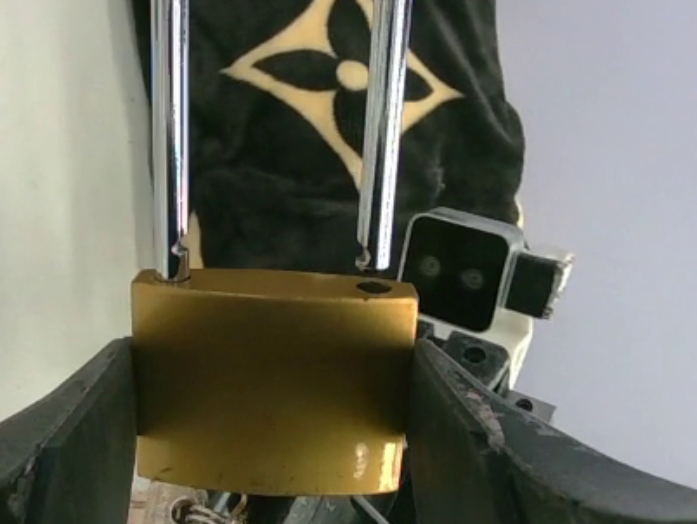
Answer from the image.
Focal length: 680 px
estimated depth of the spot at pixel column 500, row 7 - 654 millimeters.
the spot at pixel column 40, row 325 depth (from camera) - 337 millimeters.
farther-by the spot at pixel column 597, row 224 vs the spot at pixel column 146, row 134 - 192 millimeters.
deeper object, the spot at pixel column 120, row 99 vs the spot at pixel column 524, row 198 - The spot at pixel column 524, row 198.
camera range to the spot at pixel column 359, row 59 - 448 millimeters.
